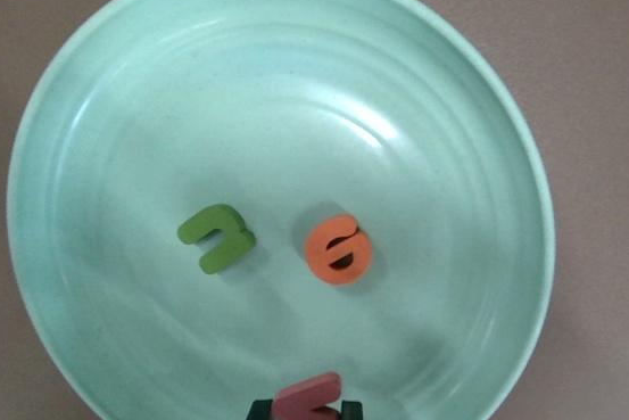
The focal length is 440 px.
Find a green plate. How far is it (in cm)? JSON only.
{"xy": [313, 117], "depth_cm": 16.3}
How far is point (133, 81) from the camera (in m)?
0.157
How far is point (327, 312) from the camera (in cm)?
18.4
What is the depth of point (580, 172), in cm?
16.2
